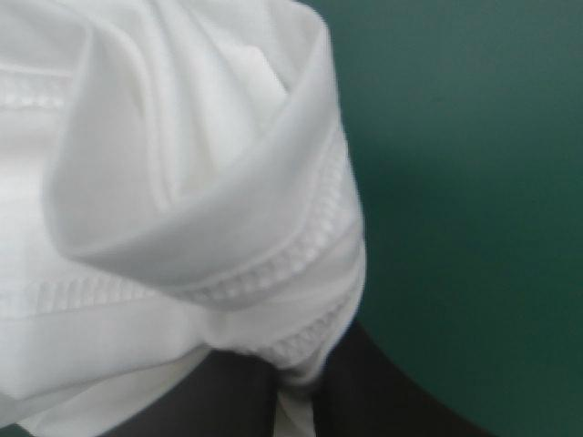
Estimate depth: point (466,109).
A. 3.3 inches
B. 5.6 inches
B.
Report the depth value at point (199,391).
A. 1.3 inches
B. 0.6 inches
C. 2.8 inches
C.
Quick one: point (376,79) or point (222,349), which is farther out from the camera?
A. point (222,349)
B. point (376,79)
B.
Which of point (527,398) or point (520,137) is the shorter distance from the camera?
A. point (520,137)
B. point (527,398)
A.
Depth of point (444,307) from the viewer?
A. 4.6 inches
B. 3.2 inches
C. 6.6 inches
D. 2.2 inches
C.
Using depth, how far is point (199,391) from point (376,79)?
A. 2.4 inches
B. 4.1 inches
B.
